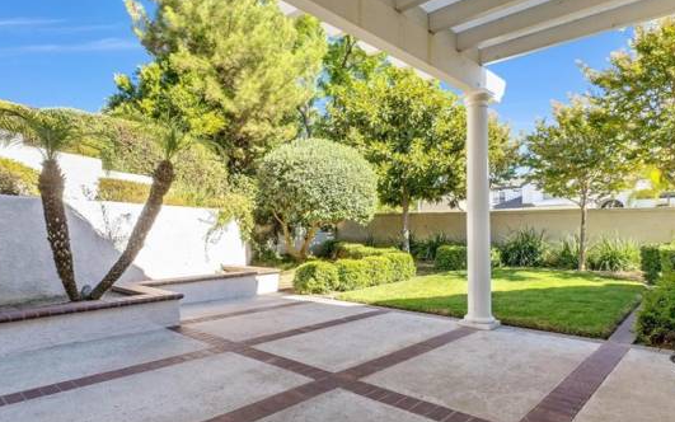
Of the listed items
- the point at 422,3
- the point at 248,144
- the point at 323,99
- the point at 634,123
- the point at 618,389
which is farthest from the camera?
the point at 323,99

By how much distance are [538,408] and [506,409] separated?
271 mm

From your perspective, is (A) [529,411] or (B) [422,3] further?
(B) [422,3]

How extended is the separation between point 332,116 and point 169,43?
21.5 ft

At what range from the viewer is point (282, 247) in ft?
46.2

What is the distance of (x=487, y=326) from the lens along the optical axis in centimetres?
621

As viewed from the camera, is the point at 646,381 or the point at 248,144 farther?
the point at 248,144

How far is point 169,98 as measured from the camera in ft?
47.4

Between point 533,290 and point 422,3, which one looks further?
point 533,290

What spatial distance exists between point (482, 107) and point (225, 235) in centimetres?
654

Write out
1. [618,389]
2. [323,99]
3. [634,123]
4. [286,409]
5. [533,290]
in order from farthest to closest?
1. [323,99]
2. [634,123]
3. [533,290]
4. [618,389]
5. [286,409]

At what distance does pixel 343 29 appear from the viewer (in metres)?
4.55

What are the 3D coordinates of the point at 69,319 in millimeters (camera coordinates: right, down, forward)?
(-3559, 1441, 5236)

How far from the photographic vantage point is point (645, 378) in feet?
14.0

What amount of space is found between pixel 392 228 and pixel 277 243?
5501 millimetres

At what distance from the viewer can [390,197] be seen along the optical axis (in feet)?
45.6

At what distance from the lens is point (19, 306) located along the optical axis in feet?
18.2

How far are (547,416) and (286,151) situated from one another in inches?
349

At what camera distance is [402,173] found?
13.2 metres

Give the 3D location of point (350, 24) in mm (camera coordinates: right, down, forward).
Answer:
(110, -1904, 4380)

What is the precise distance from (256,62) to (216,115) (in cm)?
228

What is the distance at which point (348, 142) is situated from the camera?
533 inches

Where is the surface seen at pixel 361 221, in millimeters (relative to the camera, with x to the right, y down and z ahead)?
(615, 313, 11639)
